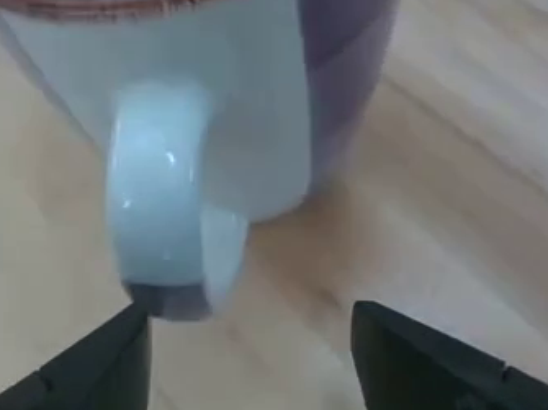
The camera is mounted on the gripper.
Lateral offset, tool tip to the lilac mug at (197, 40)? About 0.011 metres left.
